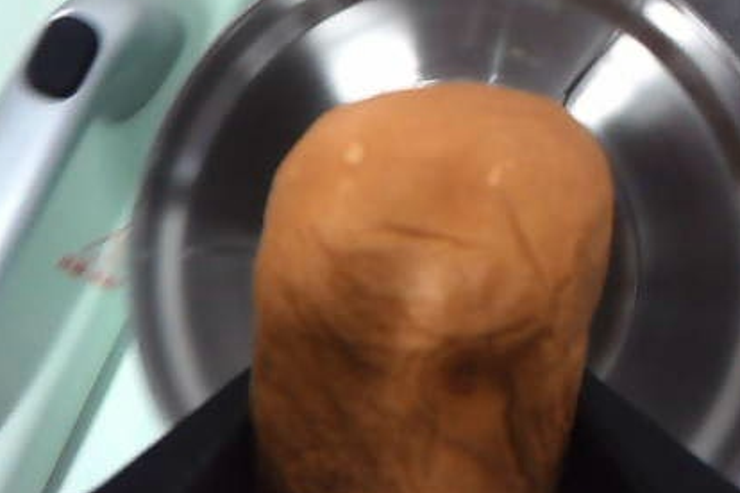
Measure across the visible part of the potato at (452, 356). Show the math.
Physical size ≈ 4.1 cm
Edges: (253, 351), (586, 361)
Size in the image = √((586 - 253)² + (361 - 351)²) = 333 px
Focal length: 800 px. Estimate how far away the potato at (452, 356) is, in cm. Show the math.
Distance from the camera = focal length × physical size / size in the image = 800 × 4.1 / 333 = 9.8 cm
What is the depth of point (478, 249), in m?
0.090
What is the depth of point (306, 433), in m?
0.097
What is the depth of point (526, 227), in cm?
9.2
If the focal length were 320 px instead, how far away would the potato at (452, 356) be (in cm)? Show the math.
Distance from the camera = focal length × physical size / size in the image = 320 × 4.1 / 333 = 3.9 cm
